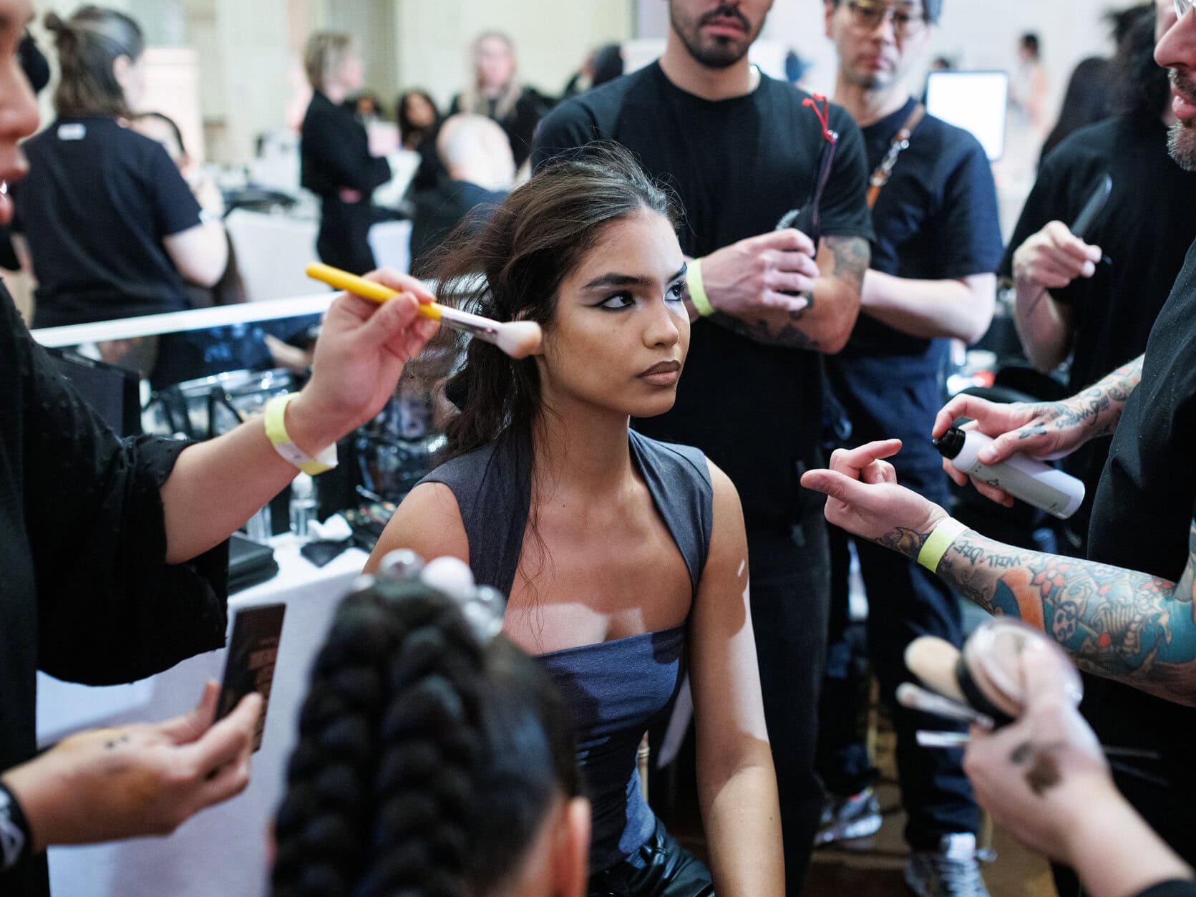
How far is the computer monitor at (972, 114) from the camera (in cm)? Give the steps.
Opposite edges: (991, 71), (991, 161)
Physical size ~ 29.0 cm
Size in the image = 161 - 71 = 90 px
Focal length ~ 1130 px
Distance from the camera = focal length * physical size / size in the image = 1130 * 29.0 / 90 = 364.1 cm
